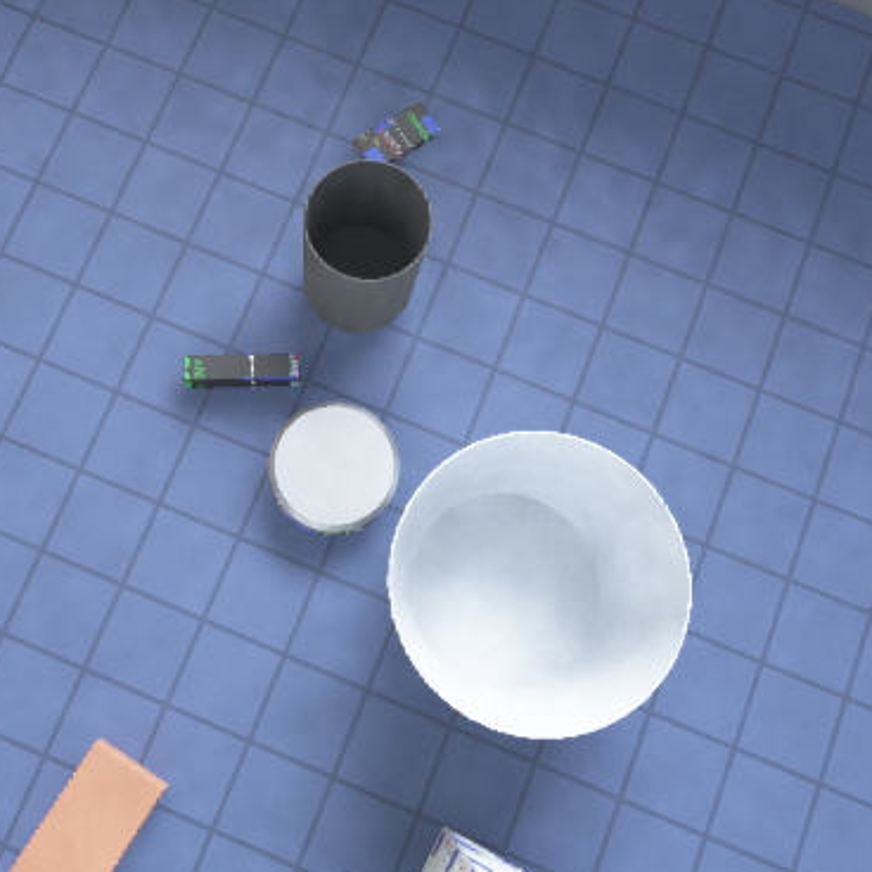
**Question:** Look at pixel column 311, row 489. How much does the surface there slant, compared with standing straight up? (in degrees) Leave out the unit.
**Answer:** 90

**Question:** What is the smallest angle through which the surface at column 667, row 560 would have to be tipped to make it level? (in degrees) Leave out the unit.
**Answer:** 85

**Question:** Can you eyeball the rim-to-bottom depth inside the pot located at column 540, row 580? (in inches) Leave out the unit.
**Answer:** 4.5

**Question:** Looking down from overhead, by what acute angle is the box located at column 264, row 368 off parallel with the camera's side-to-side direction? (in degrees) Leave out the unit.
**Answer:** 3

